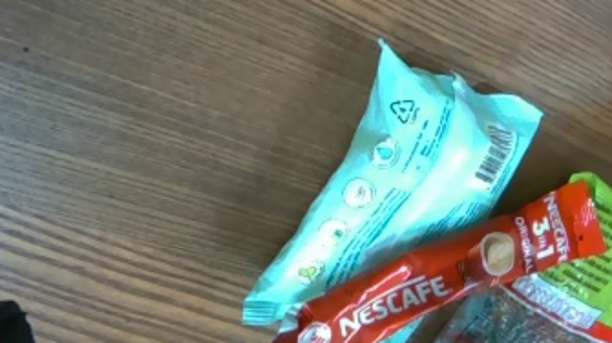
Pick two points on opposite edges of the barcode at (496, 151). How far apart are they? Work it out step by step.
Real size ~ 2.5 cm
Edge pixels: (487, 187), (503, 127)
Size in the image = sqrt((503 - 487)**2 + (187 - 127)**2) = 62 px
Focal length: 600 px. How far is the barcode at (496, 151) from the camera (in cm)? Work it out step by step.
Depth = focal length * real size / size in the image = 600 * 2.5 / 62 = 24.2 cm
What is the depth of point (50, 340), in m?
0.250
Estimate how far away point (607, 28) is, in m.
0.266
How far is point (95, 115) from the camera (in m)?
0.226
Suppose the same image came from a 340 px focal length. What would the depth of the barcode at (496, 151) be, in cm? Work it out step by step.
Depth = focal length * real size / size in the image = 340 * 2.5 / 62 = 13.7 cm
